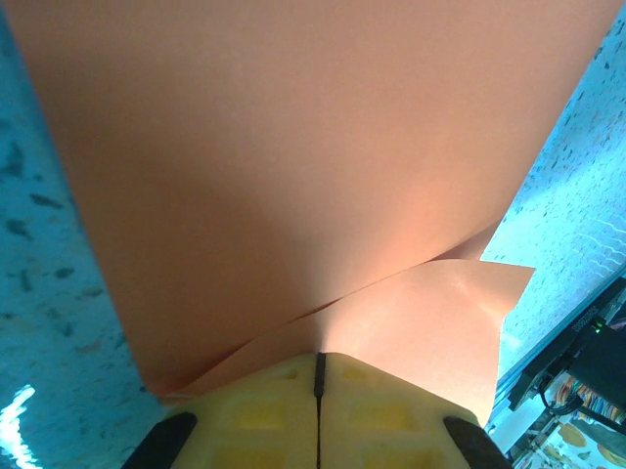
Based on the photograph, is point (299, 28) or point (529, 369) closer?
point (299, 28)

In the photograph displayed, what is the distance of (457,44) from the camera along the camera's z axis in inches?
2.56

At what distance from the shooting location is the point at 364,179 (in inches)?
2.70

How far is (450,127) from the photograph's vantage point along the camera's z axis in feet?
0.251

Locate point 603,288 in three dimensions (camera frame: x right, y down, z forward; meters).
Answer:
(0.298, 0.056, 0.387)

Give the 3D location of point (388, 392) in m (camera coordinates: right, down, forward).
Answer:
(0.014, 0.029, 0.070)

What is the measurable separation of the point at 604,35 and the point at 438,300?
8.3 cm

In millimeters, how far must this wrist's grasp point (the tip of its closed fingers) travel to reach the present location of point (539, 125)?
87

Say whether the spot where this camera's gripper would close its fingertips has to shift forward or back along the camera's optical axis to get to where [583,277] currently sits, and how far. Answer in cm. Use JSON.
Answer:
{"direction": "forward", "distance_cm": 18.2}

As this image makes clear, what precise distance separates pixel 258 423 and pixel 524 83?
9.0 cm

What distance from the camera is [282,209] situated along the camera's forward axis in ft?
0.199

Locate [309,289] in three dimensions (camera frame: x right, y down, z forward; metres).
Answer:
(-0.001, 0.011, 0.076)

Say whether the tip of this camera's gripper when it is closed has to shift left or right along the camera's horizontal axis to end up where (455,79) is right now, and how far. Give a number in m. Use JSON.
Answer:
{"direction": "right", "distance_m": 0.025}

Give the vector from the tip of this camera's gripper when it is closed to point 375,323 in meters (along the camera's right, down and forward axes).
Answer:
(0.015, -0.010, 0.008)

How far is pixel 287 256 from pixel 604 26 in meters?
0.102

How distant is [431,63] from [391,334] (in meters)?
0.073

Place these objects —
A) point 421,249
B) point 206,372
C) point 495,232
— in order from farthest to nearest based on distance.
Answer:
point 495,232, point 421,249, point 206,372

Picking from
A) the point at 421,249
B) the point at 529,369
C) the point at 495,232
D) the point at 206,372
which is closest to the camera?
the point at 206,372

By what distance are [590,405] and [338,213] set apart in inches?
16.64

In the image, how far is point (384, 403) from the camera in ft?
0.224

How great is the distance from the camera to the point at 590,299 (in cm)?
36.9

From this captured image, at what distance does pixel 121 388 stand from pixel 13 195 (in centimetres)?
3.6

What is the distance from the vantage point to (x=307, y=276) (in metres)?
0.074

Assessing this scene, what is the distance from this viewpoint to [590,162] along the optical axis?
0.148 metres

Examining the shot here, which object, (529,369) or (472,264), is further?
(529,369)

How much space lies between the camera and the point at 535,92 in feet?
0.299

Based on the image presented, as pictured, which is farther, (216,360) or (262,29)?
(216,360)
